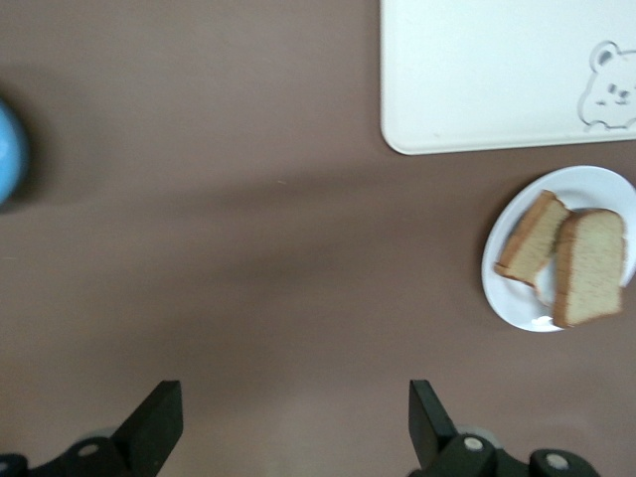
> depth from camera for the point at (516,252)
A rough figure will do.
456 millimetres from the camera.
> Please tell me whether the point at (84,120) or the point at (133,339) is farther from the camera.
The point at (133,339), by depth.
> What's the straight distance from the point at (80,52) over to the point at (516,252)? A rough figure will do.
505 millimetres or so.
